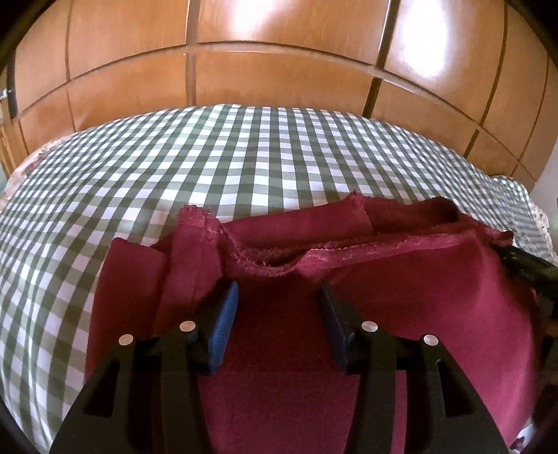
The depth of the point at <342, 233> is 0.15 m.
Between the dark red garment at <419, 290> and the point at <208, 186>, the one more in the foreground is the dark red garment at <419, 290>.
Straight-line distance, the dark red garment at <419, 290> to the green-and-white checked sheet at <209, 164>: 0.23 m.
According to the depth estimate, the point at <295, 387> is 0.08 m from the camera.
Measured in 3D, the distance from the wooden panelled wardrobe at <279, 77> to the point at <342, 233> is 0.37 m.
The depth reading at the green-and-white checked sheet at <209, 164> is 0.22 m.
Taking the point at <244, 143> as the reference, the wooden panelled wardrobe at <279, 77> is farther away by 0.08 m.
